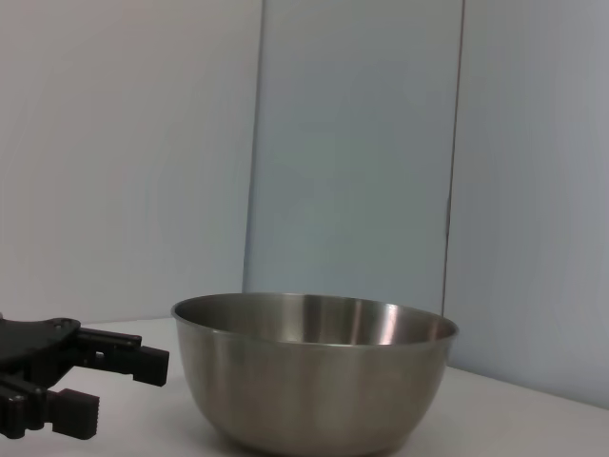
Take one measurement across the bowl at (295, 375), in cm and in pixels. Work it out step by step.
Real size ≈ 17.3 cm
Opposite edges: (185, 370), (440, 381)
Size in the image = sqrt((440 - 185)^2 + (381 - 370)^2) = 255 px
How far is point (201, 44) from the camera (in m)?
0.867
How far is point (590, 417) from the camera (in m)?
0.543
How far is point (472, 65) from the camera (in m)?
0.689
